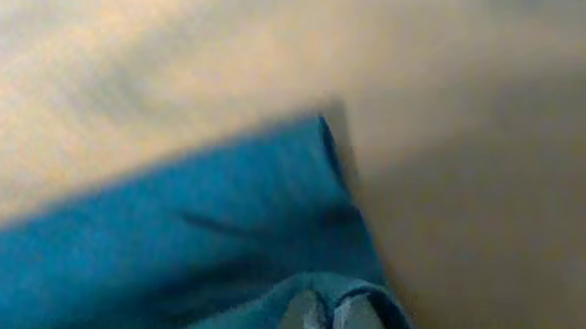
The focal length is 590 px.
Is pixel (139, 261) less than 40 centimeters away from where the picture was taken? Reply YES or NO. YES
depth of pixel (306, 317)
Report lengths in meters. roughly 0.086 meters
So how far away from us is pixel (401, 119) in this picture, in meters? roughly 0.165 meters
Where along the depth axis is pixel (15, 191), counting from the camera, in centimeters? roughly 20.5 centimeters
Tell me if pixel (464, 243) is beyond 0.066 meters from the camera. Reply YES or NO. YES
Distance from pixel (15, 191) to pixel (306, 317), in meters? roughly 0.154 meters
